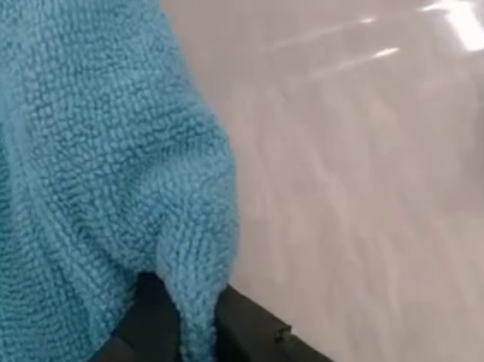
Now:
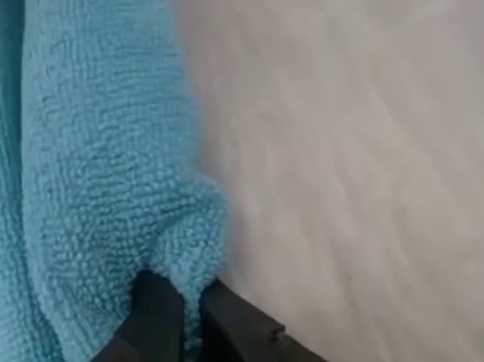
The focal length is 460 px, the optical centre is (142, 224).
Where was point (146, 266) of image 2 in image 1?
moved
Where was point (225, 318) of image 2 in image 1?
on the gripper
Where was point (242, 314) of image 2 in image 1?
on the gripper
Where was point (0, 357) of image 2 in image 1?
out of view
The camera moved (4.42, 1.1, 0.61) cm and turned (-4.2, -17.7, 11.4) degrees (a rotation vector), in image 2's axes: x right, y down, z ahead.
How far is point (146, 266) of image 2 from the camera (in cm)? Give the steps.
Same point in image 1: it moved, so can't triangulate
Estimated depth ≈ 10.2 cm
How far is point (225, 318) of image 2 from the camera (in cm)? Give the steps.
Same point in image 1: it moves with the camera, so can't triangulate
Estimated depth ≈ 8.1 cm
